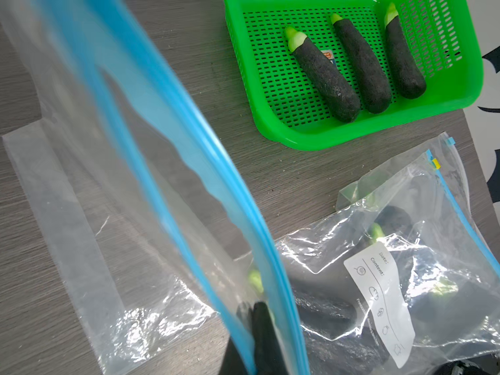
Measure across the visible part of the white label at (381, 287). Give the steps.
Actual span ≈ 12.6 cm
Endpoints: (363, 249), (411, 349)
Span in pixels = √((411 − 363)² + (349 − 249)²) = 111 px
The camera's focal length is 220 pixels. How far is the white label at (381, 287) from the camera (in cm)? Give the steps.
Depth = focal length × actual span ÷ span in pixels = 220 × 12.6 ÷ 111 = 25.0 cm
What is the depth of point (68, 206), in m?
0.236
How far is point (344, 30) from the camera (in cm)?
33.8
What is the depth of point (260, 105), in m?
0.210
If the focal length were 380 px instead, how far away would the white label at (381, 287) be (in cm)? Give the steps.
Depth = focal length × actual span ÷ span in pixels = 380 × 12.6 ÷ 111 = 43.1 cm
